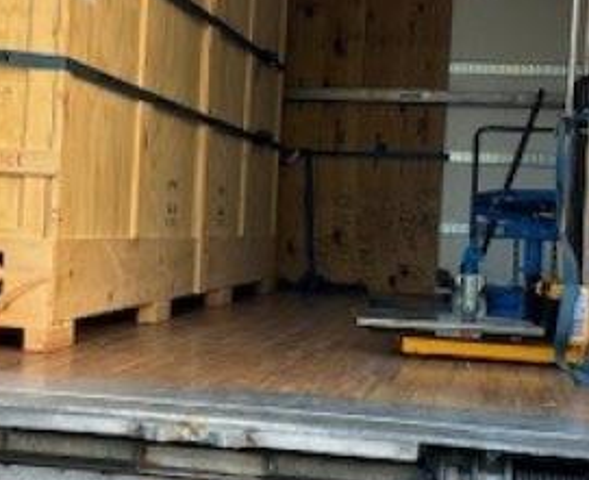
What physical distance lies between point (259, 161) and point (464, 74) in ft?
6.77

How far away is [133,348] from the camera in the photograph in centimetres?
507

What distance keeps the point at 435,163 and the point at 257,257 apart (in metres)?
1.94

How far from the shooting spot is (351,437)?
11.0 ft

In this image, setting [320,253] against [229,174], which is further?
[320,253]

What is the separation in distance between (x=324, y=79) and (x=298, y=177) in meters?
0.80

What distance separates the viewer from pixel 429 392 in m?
4.31

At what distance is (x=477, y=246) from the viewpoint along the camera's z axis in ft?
23.3

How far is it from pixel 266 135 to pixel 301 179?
1.13 meters

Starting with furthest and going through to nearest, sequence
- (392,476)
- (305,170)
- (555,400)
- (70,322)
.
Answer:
(305,170) > (70,322) > (555,400) > (392,476)

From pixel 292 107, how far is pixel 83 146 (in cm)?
538

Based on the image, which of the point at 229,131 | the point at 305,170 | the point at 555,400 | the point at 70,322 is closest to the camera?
the point at 555,400

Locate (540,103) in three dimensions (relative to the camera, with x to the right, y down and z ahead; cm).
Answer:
(177, -99, 994)

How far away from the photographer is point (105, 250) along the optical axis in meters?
5.50

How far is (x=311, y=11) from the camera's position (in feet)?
34.8

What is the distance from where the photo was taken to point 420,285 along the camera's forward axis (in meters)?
10.4

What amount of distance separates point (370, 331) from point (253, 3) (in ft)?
9.55

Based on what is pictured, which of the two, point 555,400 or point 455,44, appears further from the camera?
point 455,44

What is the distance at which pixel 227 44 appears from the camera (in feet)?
26.1

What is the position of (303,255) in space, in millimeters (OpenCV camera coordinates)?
(63, 114, 10428)

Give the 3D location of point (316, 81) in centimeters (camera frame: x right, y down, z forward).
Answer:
(17, -123, 1051)

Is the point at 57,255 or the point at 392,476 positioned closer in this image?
the point at 392,476

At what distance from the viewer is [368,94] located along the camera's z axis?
10.4m
